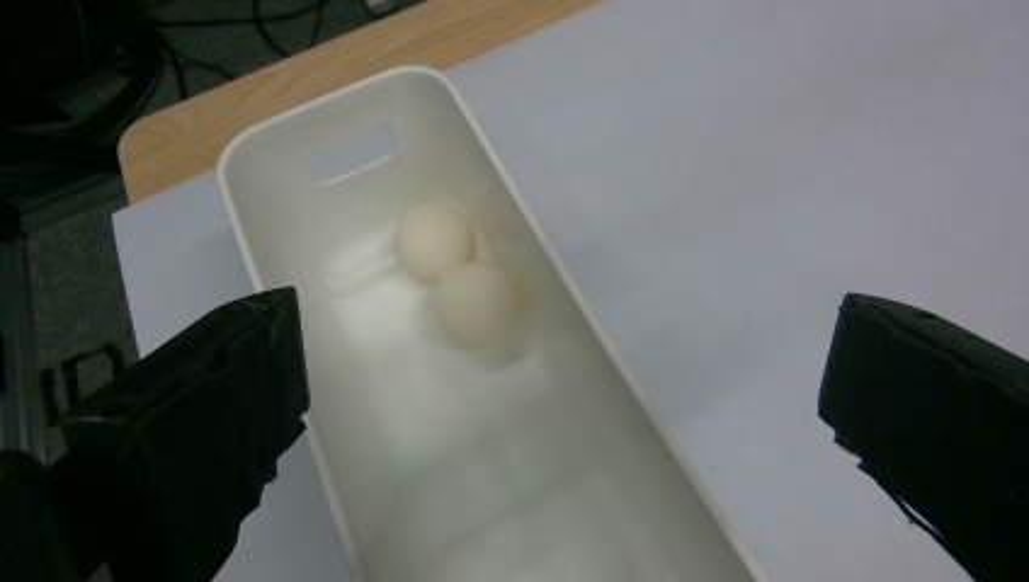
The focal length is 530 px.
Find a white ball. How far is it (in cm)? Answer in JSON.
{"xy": [433, 229], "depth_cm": 26.9}
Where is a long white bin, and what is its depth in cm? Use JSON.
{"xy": [506, 476], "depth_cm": 23.7}
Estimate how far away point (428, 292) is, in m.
0.28
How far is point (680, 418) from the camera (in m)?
0.24
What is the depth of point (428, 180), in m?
0.27
